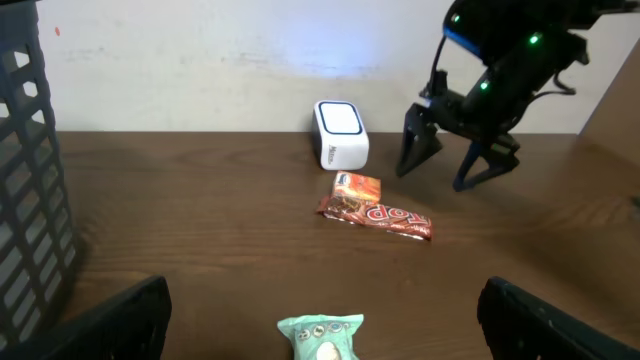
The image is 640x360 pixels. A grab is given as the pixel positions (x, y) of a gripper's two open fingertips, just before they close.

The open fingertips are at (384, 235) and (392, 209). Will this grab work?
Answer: Yes

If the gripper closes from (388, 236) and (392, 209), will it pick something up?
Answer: Yes

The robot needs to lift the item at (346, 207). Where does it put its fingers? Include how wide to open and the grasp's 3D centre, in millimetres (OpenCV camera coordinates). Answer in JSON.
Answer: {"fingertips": [[329, 187], [382, 201]], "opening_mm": 87, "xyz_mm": [54, 22, 529]}

